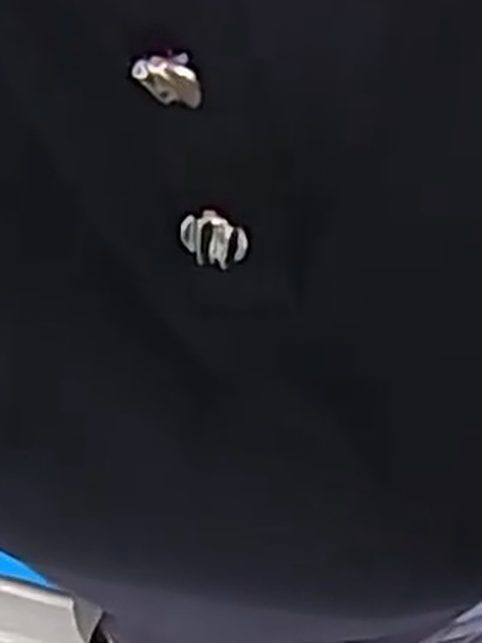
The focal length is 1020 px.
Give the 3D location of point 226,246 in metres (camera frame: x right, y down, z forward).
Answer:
(-0.003, -0.015, 0.215)

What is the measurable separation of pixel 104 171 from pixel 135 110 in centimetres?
1.4

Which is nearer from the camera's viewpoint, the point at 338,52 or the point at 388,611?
the point at 338,52

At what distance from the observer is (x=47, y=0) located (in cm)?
20.0

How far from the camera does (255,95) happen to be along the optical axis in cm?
20.2

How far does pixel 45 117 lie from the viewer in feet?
0.695

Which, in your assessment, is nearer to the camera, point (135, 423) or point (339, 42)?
point (339, 42)

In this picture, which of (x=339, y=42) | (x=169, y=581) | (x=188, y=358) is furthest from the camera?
(x=169, y=581)

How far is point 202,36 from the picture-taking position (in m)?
0.198

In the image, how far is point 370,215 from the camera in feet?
0.701

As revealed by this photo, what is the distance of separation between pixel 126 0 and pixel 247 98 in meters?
0.028

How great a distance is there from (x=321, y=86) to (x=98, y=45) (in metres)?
0.043

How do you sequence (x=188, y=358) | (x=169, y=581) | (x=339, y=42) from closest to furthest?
1. (x=339, y=42)
2. (x=188, y=358)
3. (x=169, y=581)

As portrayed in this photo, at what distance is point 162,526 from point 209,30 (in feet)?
0.439

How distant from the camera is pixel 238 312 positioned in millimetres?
229

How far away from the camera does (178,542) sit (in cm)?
28.0

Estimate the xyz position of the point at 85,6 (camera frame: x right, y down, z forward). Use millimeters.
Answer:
(-29, -58, 200)

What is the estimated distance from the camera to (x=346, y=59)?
0.645ft

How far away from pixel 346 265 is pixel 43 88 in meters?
0.070

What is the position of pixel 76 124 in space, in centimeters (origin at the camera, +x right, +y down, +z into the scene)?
(-3.3, -3.9, 21.1)

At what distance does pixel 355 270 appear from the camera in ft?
0.723
